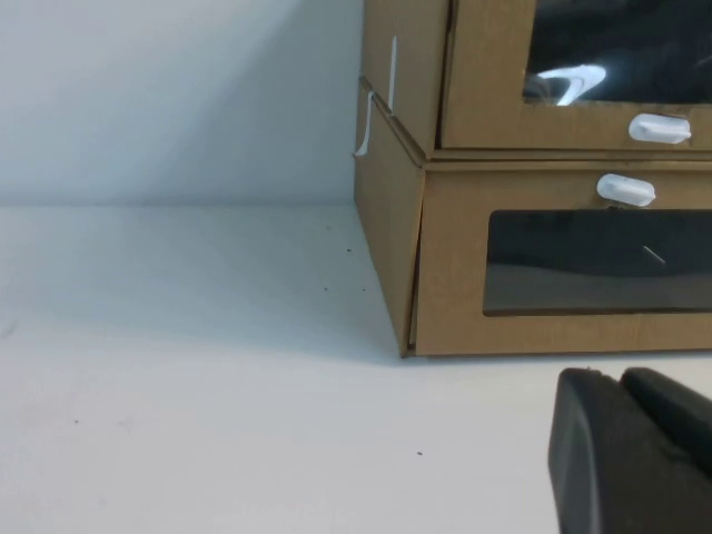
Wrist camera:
I'd like the distance from the camera to the surface at (245, 216). The depth is 69.8 centimetres.
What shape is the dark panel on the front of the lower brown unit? A wide rectangle with rounded corners
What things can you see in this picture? Two stacked brown cardboard units with dark front panels and white handles, a white surface, a pale wall, and part of a dark gripper.
Does the surface at (194, 53) lie beyond 100 centimetres of the camera? nope
Could you estimate how far the white table at (179, 368) is from the camera? 44.5 centimetres.
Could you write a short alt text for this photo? A stacked brown cardboard cabinet with white handles stands on a white surface against a pale wall, with a dark gripper at the lower right.
